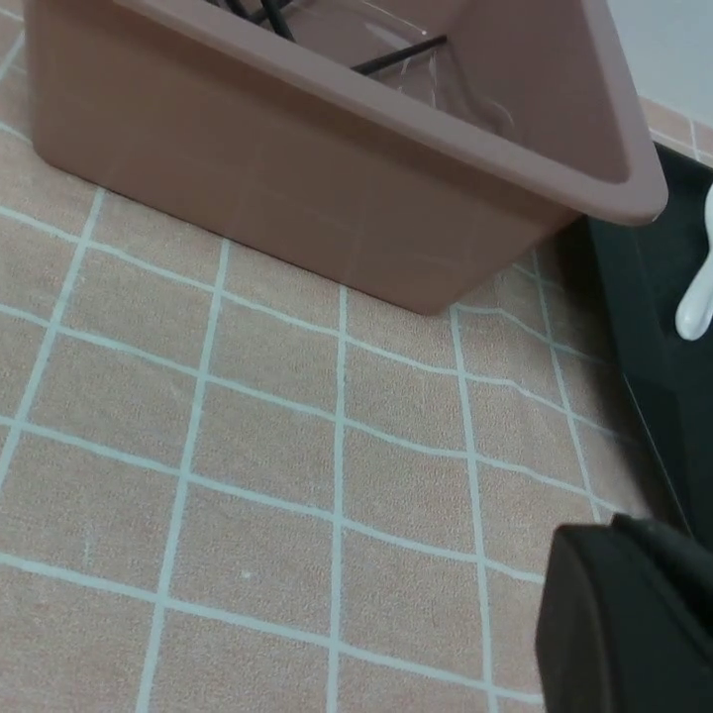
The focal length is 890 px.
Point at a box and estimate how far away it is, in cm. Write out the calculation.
Pixel: (264, 168)
Endpoints: (41, 156), (657, 156)
Apparent size = 657 - 41 = 616 px
Physical size ~ 20.5 cm
Distance = focal length * physical size / apparent size = 890 * 20.5 / 616 = 29.6 cm
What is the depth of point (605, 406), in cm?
34.6
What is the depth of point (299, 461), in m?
0.268
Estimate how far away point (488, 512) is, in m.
0.284
